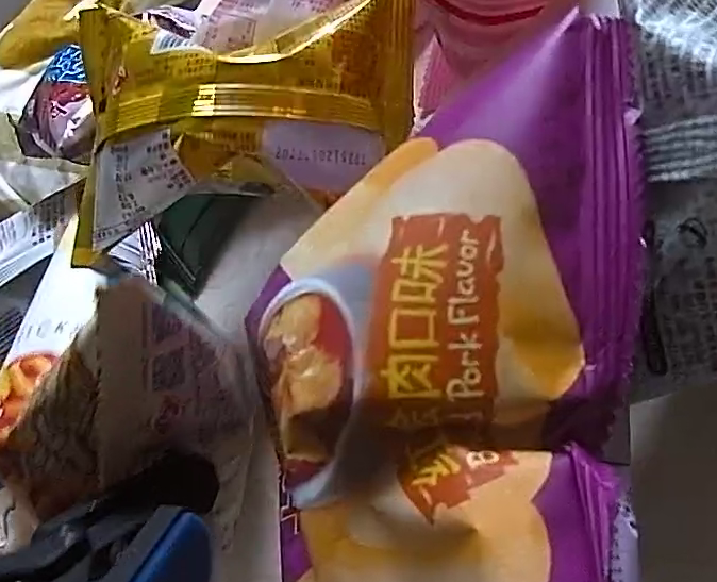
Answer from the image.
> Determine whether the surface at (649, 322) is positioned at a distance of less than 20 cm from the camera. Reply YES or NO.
YES
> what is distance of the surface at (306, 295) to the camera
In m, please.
approx. 0.11 m
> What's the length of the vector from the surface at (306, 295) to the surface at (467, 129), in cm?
approx. 4 cm
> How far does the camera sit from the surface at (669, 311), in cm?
approx. 10 cm
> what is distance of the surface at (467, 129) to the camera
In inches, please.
approx. 4 in
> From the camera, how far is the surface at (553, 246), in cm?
approx. 9 cm
